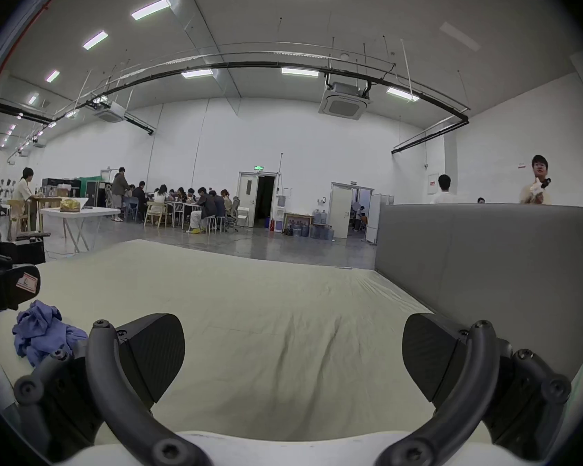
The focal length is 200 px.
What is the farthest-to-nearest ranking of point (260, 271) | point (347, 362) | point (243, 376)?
point (260, 271) → point (347, 362) → point (243, 376)

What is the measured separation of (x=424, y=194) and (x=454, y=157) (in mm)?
2213

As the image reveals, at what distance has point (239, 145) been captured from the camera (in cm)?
704.5

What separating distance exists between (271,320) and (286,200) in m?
6.891

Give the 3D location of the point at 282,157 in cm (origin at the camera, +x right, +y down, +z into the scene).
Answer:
(-34.0, -291.4, 716.2)

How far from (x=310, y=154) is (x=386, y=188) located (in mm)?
3418

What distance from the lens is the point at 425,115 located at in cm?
583.6

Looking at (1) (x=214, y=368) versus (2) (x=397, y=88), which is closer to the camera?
(1) (x=214, y=368)

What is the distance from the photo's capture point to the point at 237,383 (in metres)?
0.342

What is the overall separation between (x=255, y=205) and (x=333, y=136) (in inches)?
164.98

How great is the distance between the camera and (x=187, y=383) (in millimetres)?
301

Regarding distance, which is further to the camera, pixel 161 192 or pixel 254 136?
pixel 254 136

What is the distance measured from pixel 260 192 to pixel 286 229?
6.679 feet

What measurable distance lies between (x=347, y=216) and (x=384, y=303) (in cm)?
694.6

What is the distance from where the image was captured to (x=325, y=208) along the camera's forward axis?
7400mm

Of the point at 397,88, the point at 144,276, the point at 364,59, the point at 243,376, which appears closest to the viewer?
the point at 243,376

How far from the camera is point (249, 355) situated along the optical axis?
1.455 feet

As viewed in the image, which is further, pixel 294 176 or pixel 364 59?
pixel 294 176

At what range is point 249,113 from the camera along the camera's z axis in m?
6.876

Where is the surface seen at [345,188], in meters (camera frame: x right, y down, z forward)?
(2.100, -1.724, 7.366)

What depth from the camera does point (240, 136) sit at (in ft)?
22.966

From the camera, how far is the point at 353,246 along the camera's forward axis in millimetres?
6186

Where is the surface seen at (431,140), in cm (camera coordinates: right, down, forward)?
(616.9, -399.0, 655.9)
